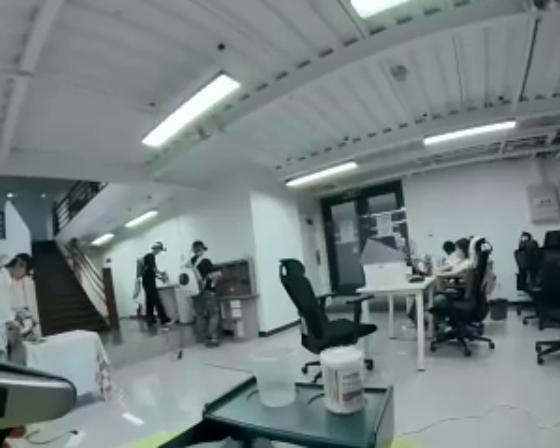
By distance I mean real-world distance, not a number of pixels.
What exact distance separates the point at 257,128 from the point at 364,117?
1.489 m

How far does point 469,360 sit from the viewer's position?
238.1 centimetres

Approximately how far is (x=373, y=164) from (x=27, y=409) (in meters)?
5.628

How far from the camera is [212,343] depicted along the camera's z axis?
4.160 meters

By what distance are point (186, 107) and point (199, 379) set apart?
2.749m

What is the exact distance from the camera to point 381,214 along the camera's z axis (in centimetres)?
569.3

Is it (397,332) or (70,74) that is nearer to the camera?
(70,74)

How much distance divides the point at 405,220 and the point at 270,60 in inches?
157.91

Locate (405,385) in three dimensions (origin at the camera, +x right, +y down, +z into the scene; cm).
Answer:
(110.0, 128.7, 205.3)

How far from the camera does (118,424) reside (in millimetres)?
1671

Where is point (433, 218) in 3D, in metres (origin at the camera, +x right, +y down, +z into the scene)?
(3.016, -0.216, 5.461)

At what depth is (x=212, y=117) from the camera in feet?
11.410

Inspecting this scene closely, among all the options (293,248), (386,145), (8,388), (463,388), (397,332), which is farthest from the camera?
(293,248)

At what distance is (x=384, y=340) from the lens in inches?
134.28

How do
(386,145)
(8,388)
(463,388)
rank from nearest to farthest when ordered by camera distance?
(8,388) → (463,388) → (386,145)

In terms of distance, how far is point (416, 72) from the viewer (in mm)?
3120

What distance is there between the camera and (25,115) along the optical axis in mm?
2397

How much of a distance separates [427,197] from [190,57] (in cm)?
488.5

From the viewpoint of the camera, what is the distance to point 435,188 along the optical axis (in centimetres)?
551.5

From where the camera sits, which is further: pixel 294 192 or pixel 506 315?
pixel 294 192

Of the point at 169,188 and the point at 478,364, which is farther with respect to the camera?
the point at 169,188

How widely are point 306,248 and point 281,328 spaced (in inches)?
67.30

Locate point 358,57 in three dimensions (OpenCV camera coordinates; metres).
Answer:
(0.723, -1.547, 2.575)
